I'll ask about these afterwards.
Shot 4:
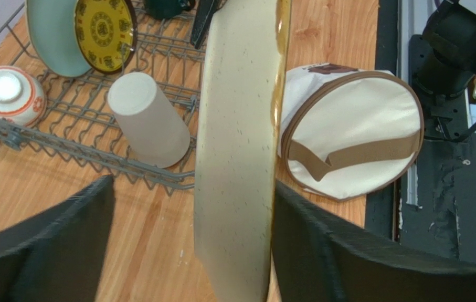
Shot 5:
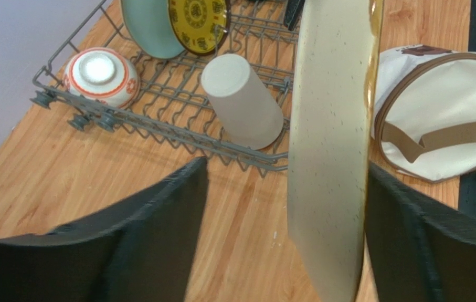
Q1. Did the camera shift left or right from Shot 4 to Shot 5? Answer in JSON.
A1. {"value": "left"}

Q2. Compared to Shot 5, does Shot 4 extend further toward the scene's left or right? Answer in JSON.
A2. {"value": "right"}

